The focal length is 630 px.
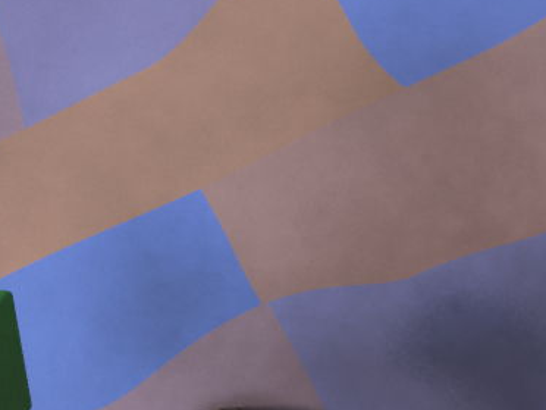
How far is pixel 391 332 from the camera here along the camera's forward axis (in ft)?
0.66

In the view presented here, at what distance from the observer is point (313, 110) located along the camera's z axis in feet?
0.70

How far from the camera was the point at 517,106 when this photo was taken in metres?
0.21

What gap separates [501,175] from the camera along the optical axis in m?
0.21

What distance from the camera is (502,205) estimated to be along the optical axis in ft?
0.68

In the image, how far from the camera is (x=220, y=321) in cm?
20.3

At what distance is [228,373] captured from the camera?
0.20 metres
